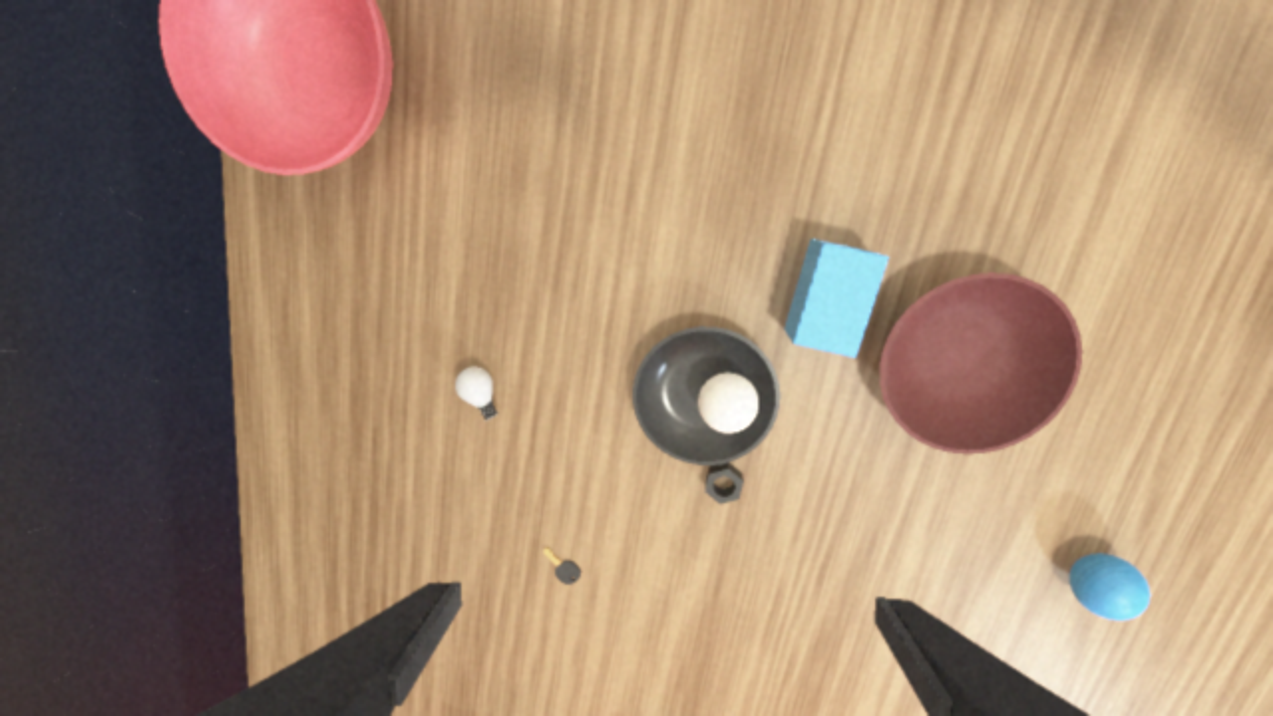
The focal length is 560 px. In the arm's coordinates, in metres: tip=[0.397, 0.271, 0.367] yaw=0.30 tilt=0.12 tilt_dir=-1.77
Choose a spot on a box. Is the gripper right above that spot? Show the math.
Box: at (834, 297)
Where the gripper would land: (693, 300)
Error right in the picture ~ 0.085 m
Error up in the picture ~ 0.010 m
Picture right, in the arm's axes = (cos(yaw), sin(yaw)) = (cos(0.30), sin(0.30)) = (0.955, 0.296)
Picture up, in the arm's axes = (-sin(yaw), cos(yaw)) = (-0.296, 0.955)
Move = error right * picture right + error up * picture up = 0.085 * (0.955, 0.296) + 0.010 * (-0.296, 0.955) = (0.078, 0.035) m
New position = tip + move = (0.397, 0.271) + (0.078, 0.035) = (0.475, 0.306) m
Distance to move = sqrt(0.078**2 + 0.035**2) = 0.085 m
Lined up (within 0.02 m)? 0.085 >= 0.02, so no
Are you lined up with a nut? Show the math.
Nut: at (723, 492)
Where the gripper would land: (693, 300)
Error right in the picture ~ 0.026 m
Error up in the picture ~ -0.143 m
Picture right, in the arm's axes = (cos(yaw), sin(yaw)) = (cos(0.30), sin(0.30)) = (0.955, 0.296)
Picture up, in the arm's axes = (-sin(yaw), cos(yaw)) = (-0.296, 0.955)
Move = error right * picture right + error up * picture up = 0.026 * (0.955, 0.296) + (-0.143) * (-0.296, 0.955) = (0.067, -0.129) m
New position = tip + move = (0.397, 0.271) + (0.067, -0.129) = (0.464, 0.142) m
Distance to move = sqrt(0.067**2 + (-0.129)**2) = 0.145 m
Lined up (within 0.02 m)? 0.145 >= 0.02, so no
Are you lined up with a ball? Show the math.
Ball: at (728, 402)
Where the gripper would land: (693, 300)
Error right in the picture ~ 0.025 m
Error up in the picture ~ -0.058 m
Picture right, in the arm's axes = (cos(yaw), sin(yaw)) = (cos(0.30), sin(0.30)) = (0.955, 0.296)
Picture up, in the arm's axes = (-sin(yaw), cos(yaw)) = (-0.296, 0.955)
Move = error right * picture right + error up * picture up = 0.025 * (0.955, 0.296) + (-0.058) * (-0.296, 0.955) = (0.041, -0.048) m
New position = tip + move = (0.397, 0.271) + (0.041, -0.048) = (0.438, 0.223) m
Distance to move = sqrt(0.041**2 + (-0.048)**2) = 0.063 m
Lined up (within 0.02 m)? 0.063 >= 0.02, so no
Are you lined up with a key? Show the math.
Key: at (563, 567)
Where the gripper would land: (693, 300)
Error right in the picture ~ -0.099 m
Error up in the picture ~ -0.223 m
Picture right, in the arm's axes = (cos(yaw), sin(yaw)) = (cos(0.30), sin(0.30)) = (0.955, 0.296)
Picture up, in the arm's axes = (-sin(yaw), cos(yaw)) = (-0.296, 0.955)
Move = error right * picture right + error up * picture up = -0.099 * (0.955, 0.296) + (-0.223) * (-0.296, 0.955) = (-0.029, -0.242) m
New position = tip + move = (0.397, 0.271) + (-0.029, -0.242) = (0.368, 0.029) m
Distance to move = sqrt((-0.029)**2 + (-0.242)**2) = 0.244 m
Lined up (within 0.02 m)? 0.244 >= 0.02, so no
